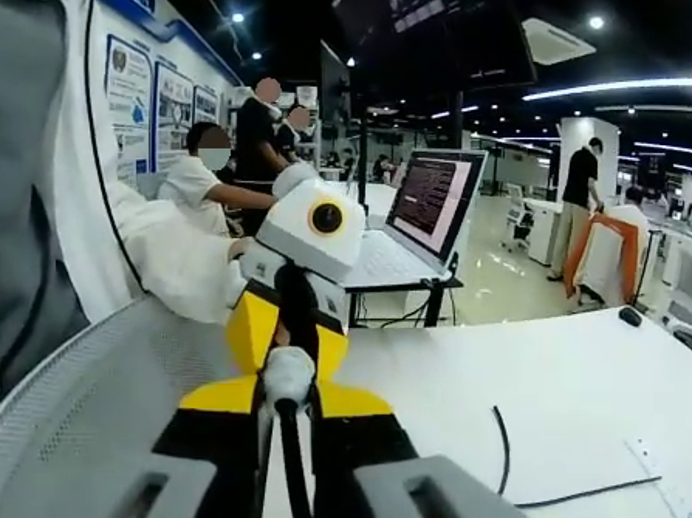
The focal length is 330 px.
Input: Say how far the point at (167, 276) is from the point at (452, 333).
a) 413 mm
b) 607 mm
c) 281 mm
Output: b
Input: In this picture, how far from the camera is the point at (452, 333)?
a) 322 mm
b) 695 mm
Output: b
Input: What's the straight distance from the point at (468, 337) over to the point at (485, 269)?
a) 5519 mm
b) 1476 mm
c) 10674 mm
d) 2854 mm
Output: d
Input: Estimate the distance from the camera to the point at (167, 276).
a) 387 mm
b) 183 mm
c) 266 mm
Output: c
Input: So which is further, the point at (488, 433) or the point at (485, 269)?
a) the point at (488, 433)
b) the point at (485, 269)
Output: b
